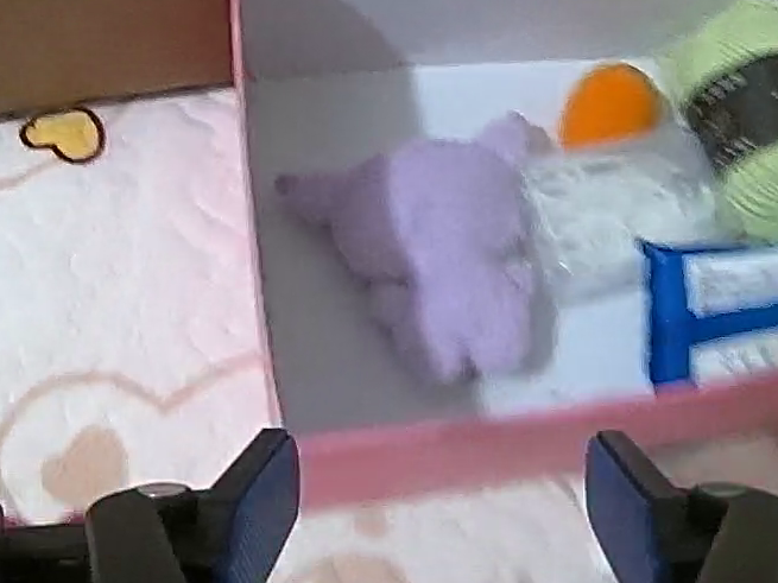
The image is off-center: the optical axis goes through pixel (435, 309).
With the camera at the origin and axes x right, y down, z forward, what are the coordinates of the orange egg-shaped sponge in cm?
(7.9, -6.1, 38.9)
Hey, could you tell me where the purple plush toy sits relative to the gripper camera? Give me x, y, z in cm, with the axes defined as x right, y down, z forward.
(0.4, 0.4, 34.0)
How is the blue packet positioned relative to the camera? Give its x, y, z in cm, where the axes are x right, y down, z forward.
(13.7, 2.7, 34.8)
